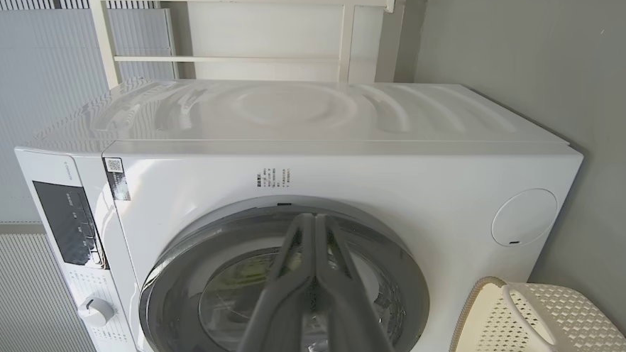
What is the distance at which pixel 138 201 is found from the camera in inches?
18.37

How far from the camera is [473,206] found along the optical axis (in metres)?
0.526

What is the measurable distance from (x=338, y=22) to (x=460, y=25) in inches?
16.17

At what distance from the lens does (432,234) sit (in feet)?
1.771

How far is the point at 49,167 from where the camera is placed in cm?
43.5

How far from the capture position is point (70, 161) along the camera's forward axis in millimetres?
430

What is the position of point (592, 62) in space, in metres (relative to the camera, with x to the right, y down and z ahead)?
(0.404, -0.163, 0.500)

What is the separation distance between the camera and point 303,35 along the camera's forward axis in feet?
3.761

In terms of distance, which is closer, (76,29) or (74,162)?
(74,162)

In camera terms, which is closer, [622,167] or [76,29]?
[622,167]

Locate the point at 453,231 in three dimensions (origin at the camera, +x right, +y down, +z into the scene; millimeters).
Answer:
(215, 85, 545)

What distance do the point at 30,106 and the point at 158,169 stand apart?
1138 millimetres

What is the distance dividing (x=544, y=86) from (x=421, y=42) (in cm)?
57.6

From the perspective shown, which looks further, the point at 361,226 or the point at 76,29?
the point at 76,29

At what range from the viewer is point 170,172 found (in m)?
0.448

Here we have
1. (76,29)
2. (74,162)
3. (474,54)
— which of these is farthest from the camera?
(76,29)

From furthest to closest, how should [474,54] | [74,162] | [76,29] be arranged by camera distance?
[76,29] > [474,54] > [74,162]

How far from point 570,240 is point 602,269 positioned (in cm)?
6.8

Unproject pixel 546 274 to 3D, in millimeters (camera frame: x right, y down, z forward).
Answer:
(402, 169, 609)

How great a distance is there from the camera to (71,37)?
111.5 centimetres

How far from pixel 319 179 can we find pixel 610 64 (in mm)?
425

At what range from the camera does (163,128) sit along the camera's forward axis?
498mm

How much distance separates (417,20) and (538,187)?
768 mm
